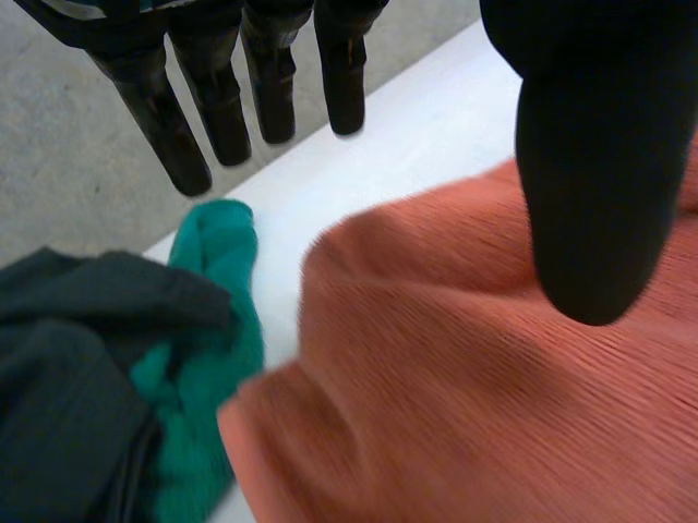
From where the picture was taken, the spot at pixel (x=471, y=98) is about 48.2cm away.
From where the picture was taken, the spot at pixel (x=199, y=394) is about 25.3cm away.
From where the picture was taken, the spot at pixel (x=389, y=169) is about 42.6cm away.
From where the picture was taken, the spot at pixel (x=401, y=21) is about 72.6cm away.
